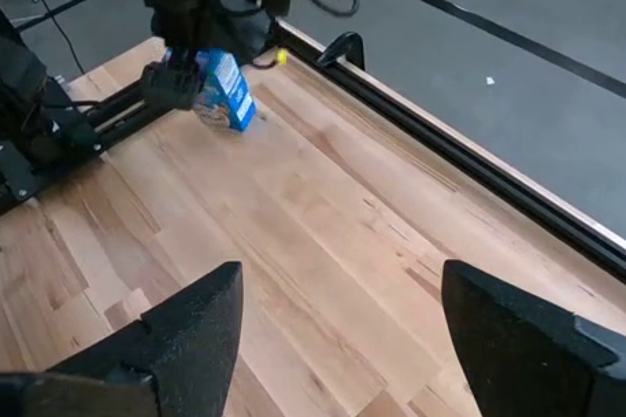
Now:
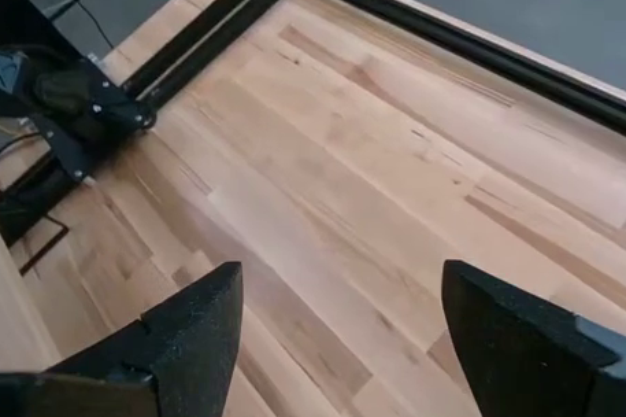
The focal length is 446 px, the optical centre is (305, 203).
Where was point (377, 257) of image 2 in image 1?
[317, 317]
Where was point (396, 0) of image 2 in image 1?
[363, 79]
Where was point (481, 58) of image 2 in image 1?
[433, 143]
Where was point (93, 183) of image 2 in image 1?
[37, 204]
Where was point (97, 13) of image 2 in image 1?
[71, 34]
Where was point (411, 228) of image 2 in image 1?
[353, 292]
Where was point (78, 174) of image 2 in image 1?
[22, 194]
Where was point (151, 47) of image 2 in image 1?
[122, 79]
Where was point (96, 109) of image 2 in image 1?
[54, 130]
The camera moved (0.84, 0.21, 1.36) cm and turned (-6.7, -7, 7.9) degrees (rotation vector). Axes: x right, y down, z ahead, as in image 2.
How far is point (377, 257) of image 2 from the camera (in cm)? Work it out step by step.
Match in image 1: (317, 317)
Lens distortion: small
Corrected for the turn = (317, 317) rotated by (6.7, 7, -7.9) degrees = (383, 258)
Disparity in x = 383 − 377 = 6 px, too small to triangulate
Depth by eye ≈ 43.7 cm
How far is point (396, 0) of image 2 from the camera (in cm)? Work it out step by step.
Match in image 1: (363, 79)
Lens distortion: small
Corrected for the turn = (363, 79) rotated by (6.7, 7, -7.9) degrees = (400, 6)
Disparity in y = 6 − 0 = 6 px, too small to triangulate
Depth by eye ≈ 56.7 cm
